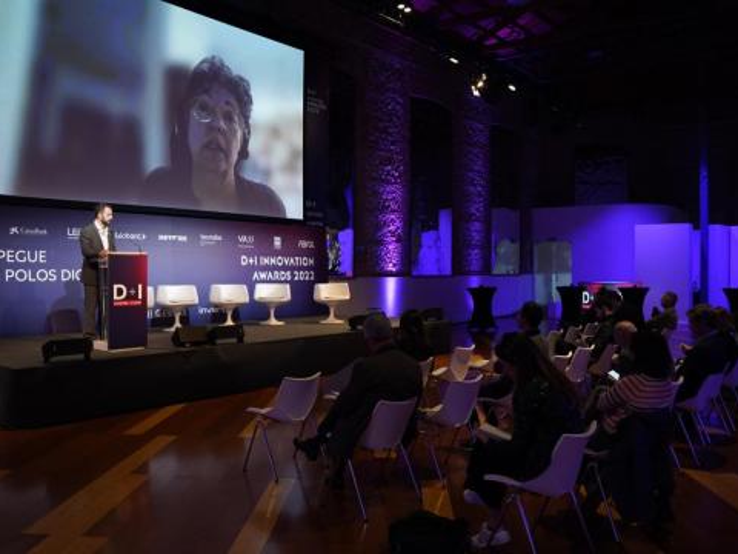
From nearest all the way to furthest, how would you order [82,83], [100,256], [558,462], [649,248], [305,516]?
[558,462]
[305,516]
[100,256]
[82,83]
[649,248]

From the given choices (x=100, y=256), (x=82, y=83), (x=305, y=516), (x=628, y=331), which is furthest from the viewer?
(x=82, y=83)

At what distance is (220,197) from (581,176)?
42.7 feet

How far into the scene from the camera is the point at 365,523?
3784mm

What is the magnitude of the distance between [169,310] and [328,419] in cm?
580

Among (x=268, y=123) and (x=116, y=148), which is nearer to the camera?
(x=116, y=148)

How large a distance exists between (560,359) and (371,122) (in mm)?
8282

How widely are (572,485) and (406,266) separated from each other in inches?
429

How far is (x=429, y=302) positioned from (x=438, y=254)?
148 centimetres

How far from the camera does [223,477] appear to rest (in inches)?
182

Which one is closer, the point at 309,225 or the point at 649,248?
the point at 309,225

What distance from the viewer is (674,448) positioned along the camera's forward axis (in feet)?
17.6

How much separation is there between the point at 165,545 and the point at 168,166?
6.53 meters

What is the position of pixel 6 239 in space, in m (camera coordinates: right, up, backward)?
(-3.98, 0.41, -7.78)

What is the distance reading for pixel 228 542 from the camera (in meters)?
3.52

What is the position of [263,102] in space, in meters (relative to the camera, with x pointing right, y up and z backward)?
(-1.55, 2.57, -10.31)

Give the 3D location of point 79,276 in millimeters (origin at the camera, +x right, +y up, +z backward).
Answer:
(-3450, 9, -8409)

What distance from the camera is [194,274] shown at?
9.66 m

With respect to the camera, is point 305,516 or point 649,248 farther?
point 649,248

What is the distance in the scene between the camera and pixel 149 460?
5.02 metres

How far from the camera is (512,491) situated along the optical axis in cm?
321

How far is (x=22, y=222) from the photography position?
791 cm

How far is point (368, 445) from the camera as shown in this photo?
4006 millimetres
